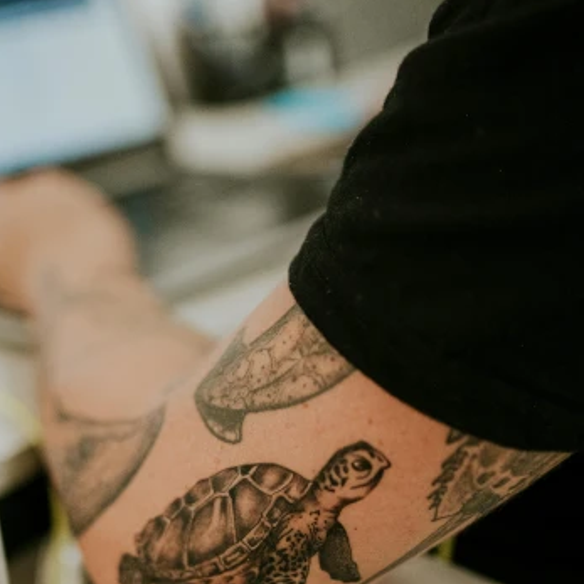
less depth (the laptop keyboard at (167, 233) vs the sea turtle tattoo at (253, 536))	the sea turtle tattoo
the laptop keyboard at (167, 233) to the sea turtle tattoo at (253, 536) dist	35cm
